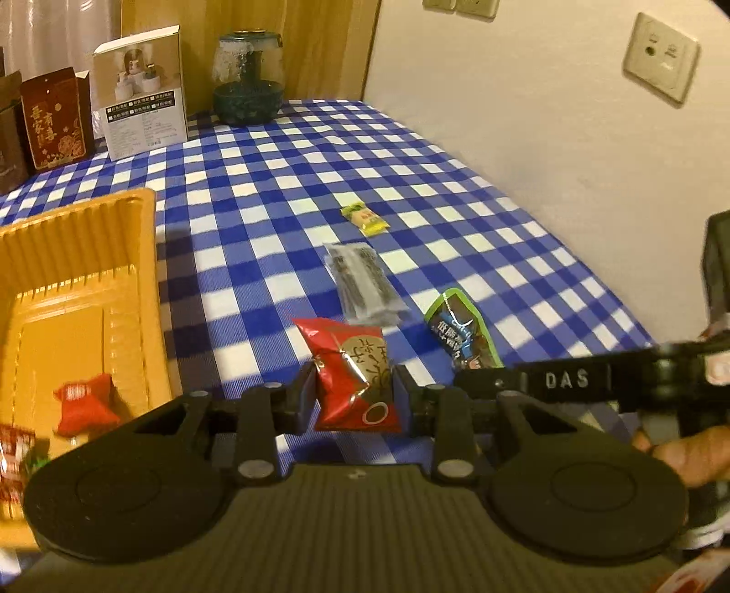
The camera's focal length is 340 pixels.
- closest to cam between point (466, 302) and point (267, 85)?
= point (466, 302)
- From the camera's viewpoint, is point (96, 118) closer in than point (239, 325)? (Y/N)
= N
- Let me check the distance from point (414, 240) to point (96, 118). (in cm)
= 57.0
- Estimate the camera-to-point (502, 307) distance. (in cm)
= 29.5
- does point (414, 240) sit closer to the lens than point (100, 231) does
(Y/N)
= N
